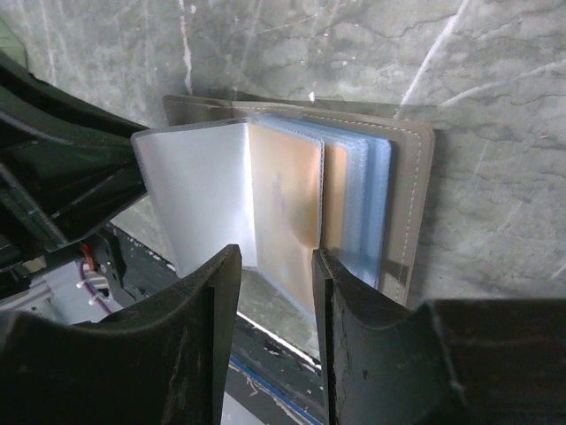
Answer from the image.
Prompt: distance from camera to the surface at <448, 72>?
Response: Approximately 116 mm.

Prompt: What depth does the camera see the surface at <237, 325> at?
Response: Approximately 272 mm.

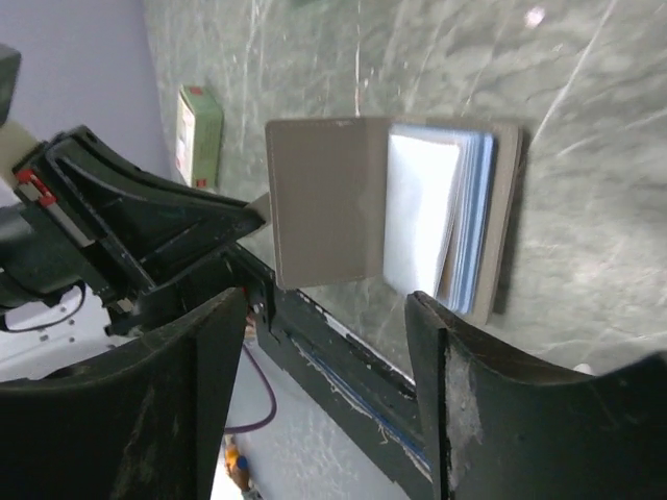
Prompt: distance from camera to the surface at <216, 209>?
Response: Approximately 262 mm.

Prompt: What depth does the camera see the surface at <607, 366> at?
Response: Approximately 180 mm.

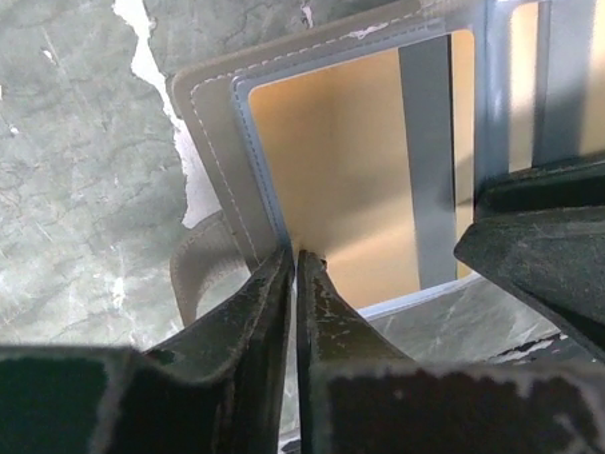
Prompt: distance from camera to the surface at <391, 321>?
Response: Approximately 188 mm.

Prompt: What depth does the camera see the surface at <223, 346> at?
Response: Approximately 80 mm.

